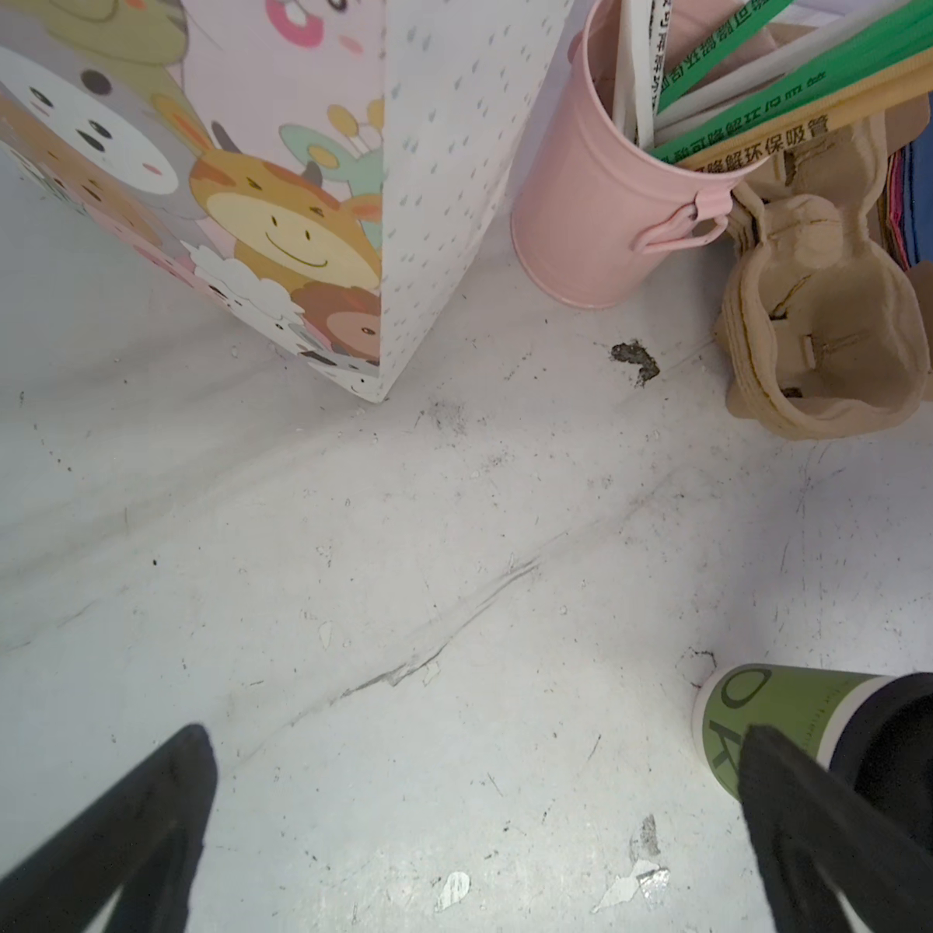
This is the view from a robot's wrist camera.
Prompt: After a 130 mm push forward along its pointing axis, is the end effector still shy of the cartoon-animal gift bag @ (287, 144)? True or false?
Response: false

Prompt: What is the up/down distance the TCP must travel in the tool frame to align with the cartoon-animal gift bag in millimeters?
Response: Estimate: 94 mm up.

Prompt: What side-to-side motion aligns the claw with the cartoon-animal gift bag in millimeters?
Response: About 43 mm to the left.

